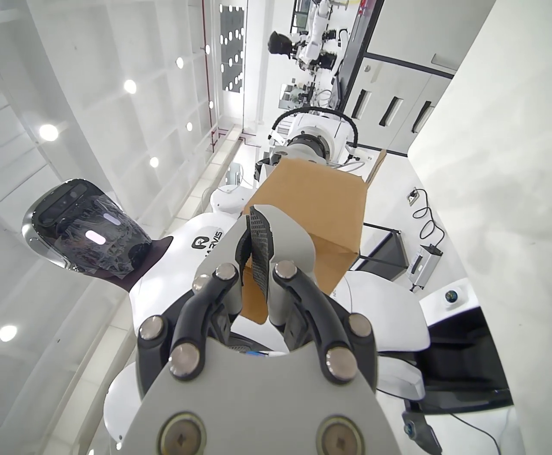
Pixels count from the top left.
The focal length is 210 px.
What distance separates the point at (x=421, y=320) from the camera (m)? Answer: 0.440 metres
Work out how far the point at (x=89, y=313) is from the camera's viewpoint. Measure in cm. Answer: 410.4 centimetres
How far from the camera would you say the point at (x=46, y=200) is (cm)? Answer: 35.1 centimetres
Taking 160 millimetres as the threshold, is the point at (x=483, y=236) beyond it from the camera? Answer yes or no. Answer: yes
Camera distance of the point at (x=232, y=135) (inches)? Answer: 274.5 inches
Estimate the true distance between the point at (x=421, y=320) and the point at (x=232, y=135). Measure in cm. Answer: 738.4 centimetres
